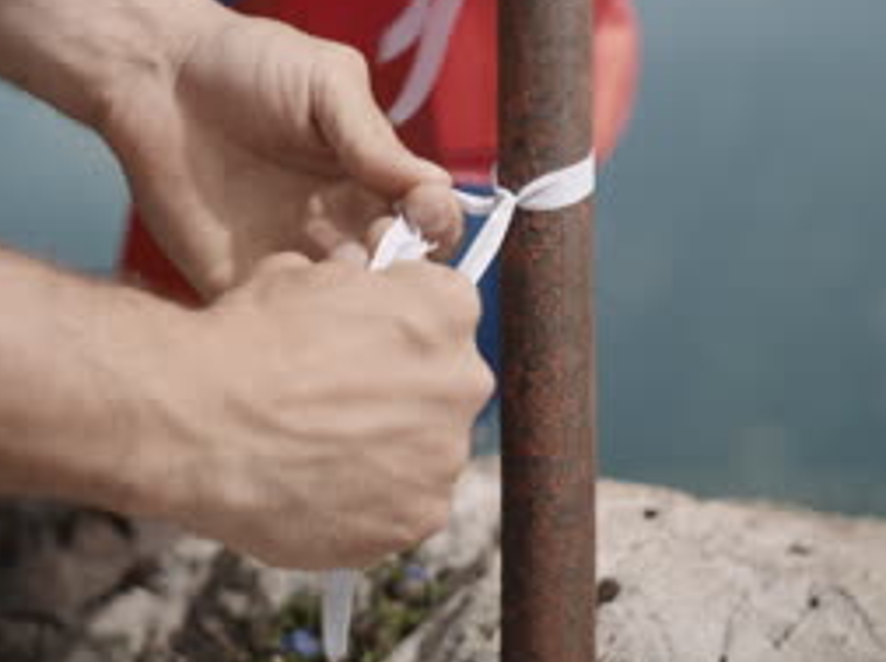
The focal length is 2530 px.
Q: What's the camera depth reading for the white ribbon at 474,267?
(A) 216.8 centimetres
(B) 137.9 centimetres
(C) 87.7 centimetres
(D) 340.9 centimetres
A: (C)
